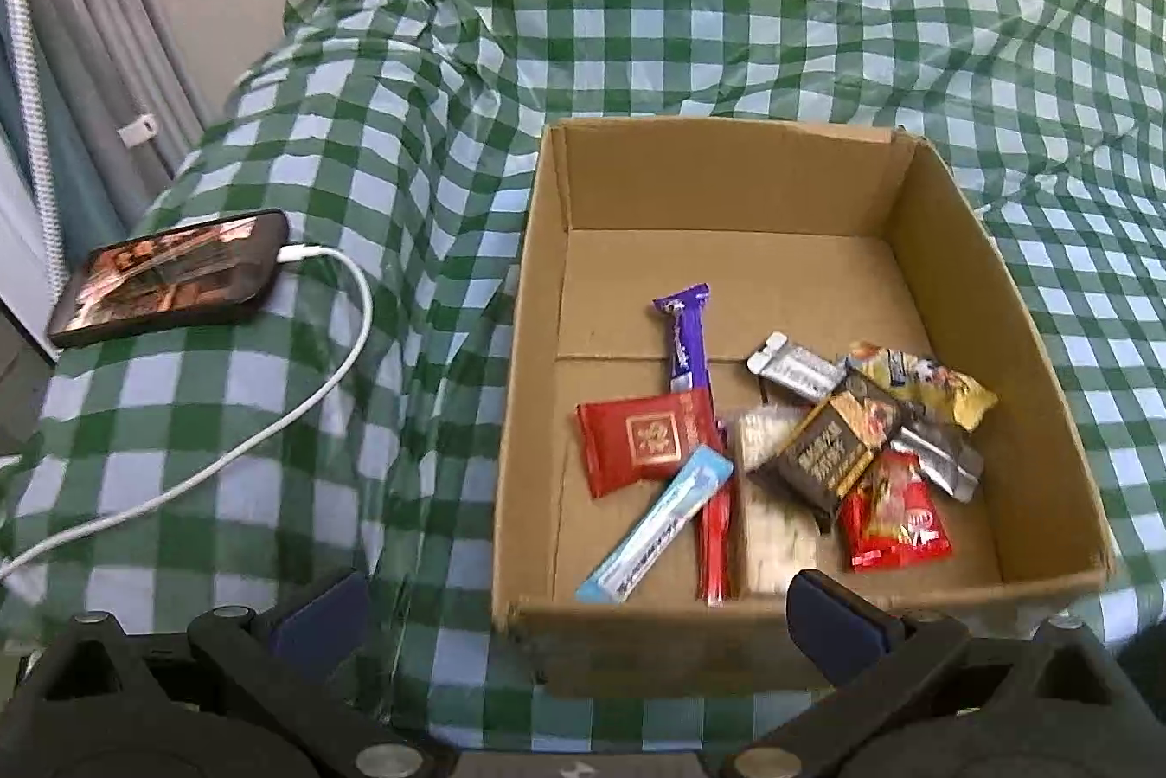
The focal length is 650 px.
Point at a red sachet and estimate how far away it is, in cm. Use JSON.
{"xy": [631, 439], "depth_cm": 36.3}
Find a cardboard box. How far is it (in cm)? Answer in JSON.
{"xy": [828, 236], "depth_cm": 47.9}
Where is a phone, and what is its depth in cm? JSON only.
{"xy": [203, 271], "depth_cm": 30.2}
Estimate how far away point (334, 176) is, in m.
0.39
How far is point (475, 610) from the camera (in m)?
0.36
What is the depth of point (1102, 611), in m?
0.30
